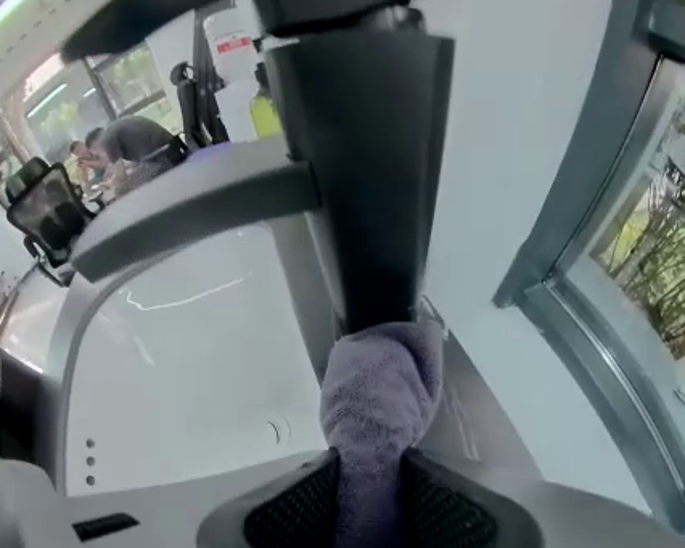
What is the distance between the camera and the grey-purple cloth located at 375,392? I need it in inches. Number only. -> 3.7
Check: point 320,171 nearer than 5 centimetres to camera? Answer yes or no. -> No
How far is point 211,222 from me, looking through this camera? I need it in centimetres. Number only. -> 7.6
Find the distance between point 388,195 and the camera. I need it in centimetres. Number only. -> 7.6
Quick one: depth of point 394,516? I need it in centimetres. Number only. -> 6.7
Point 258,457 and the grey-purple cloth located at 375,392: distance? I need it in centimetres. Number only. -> 24.6
